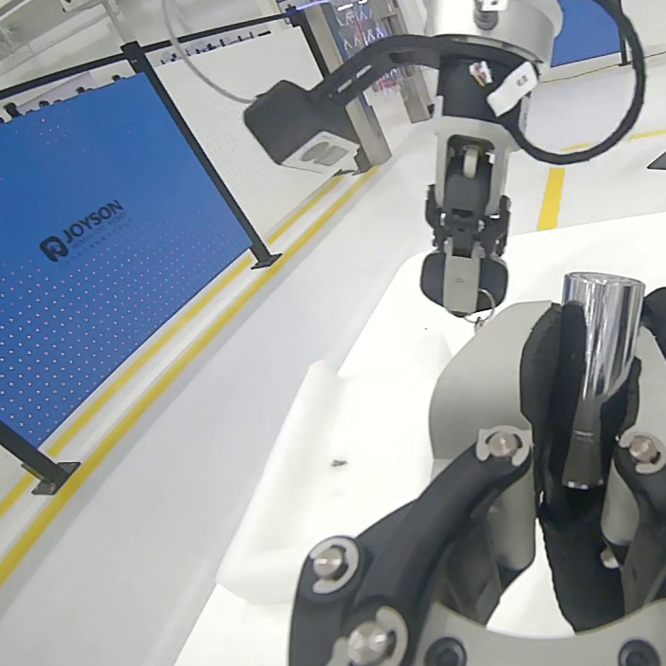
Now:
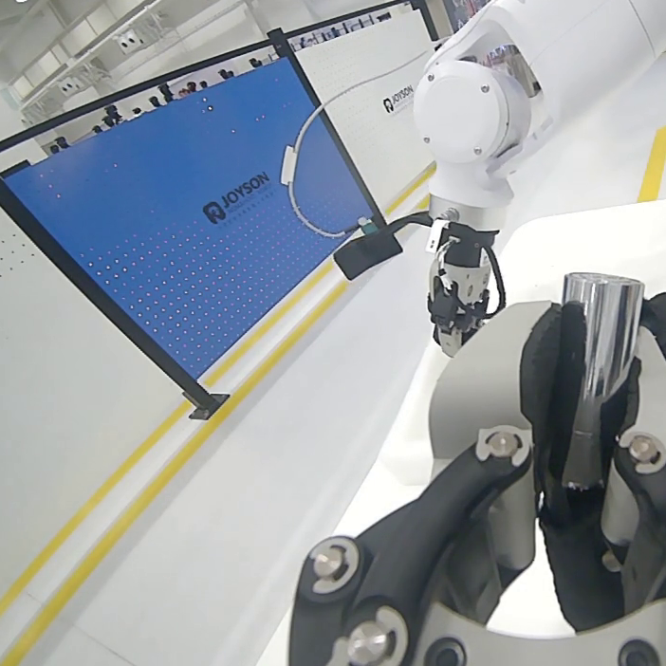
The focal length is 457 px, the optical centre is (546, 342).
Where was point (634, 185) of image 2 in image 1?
[532, 213]
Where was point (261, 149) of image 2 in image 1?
[114, 174]
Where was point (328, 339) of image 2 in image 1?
[201, 387]
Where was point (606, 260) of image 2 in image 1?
hidden
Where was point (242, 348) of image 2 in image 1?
[96, 405]
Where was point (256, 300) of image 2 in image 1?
[111, 347]
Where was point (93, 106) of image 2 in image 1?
out of view
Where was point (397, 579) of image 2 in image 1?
on the gripper
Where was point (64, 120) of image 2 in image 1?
out of view
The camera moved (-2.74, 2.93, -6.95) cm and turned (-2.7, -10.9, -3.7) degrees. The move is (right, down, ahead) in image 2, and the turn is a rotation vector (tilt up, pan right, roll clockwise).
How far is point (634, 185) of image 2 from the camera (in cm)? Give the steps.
Same point in image 1: (532, 213)
Lens distortion: small
Without the rotation = (532, 213) rotated by (2.7, 10.9, 3.7) degrees = (629, 190)
Disparity in x = 629 - 634 = -5 px, too small to triangulate
Depth: about 239.4 cm
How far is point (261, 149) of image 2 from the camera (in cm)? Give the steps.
Same point in image 1: (114, 174)
Lens distortion: too large to triangulate
Depth: about 218.2 cm
